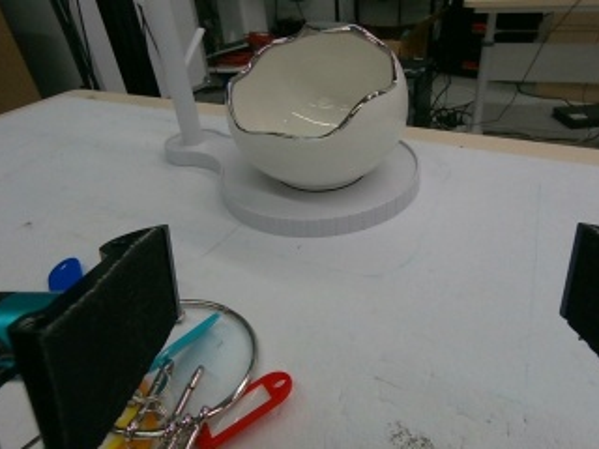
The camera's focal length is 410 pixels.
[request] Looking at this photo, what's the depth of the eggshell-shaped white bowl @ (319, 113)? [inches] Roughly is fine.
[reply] It's roughly 14 in from the lens.
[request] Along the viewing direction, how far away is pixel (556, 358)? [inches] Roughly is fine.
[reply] Roughly 7 in from the viewpoint.
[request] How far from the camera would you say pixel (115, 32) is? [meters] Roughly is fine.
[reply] Looks like 1.21 m.
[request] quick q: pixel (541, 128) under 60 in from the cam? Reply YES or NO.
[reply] NO
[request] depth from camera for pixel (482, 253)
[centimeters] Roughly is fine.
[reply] Around 26 cm.
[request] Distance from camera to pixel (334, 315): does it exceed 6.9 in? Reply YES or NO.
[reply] YES
